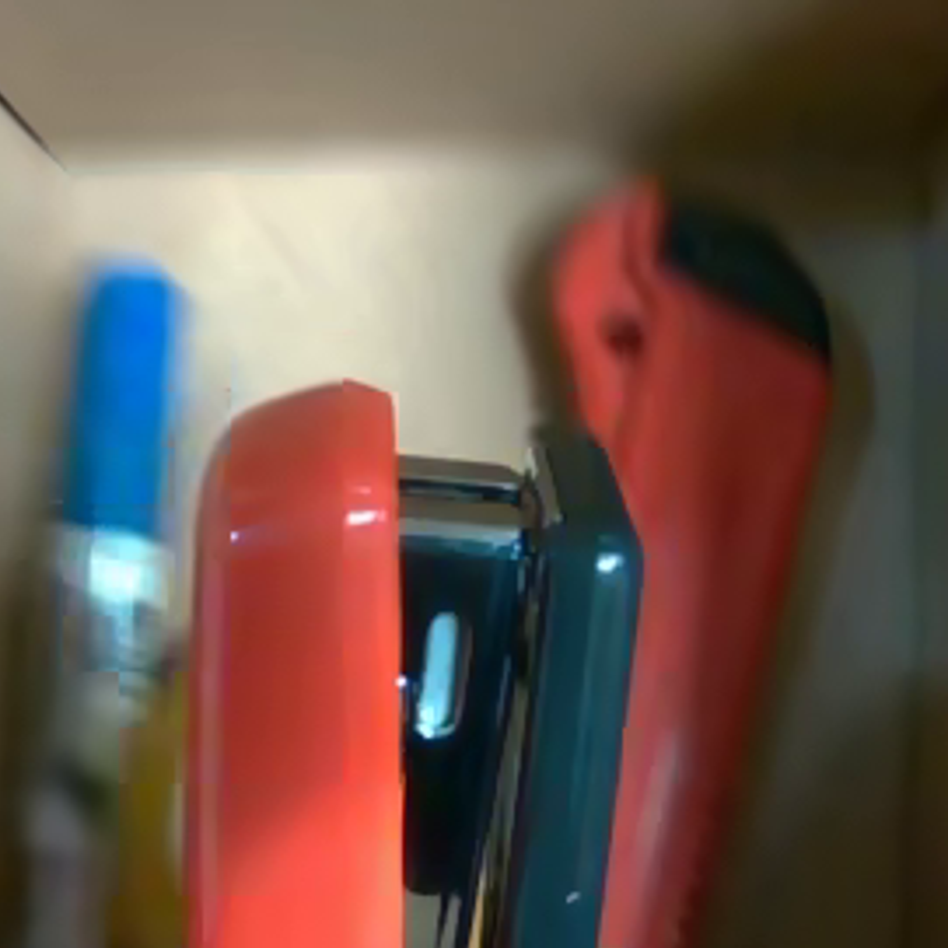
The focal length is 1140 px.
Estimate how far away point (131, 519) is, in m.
0.162
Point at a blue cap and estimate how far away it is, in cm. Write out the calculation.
Position in the image: (127, 334)
Endpoints: (107, 528), (140, 264)
Apparent size = √((140 − 107)² + (528 − 264)²) = 266 px
True size ≈ 4.1 cm
Distance = focal length × true size / apparent size = 1140 × 4.1 / 266 = 17.6 cm
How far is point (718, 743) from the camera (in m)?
0.156
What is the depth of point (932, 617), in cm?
15.6
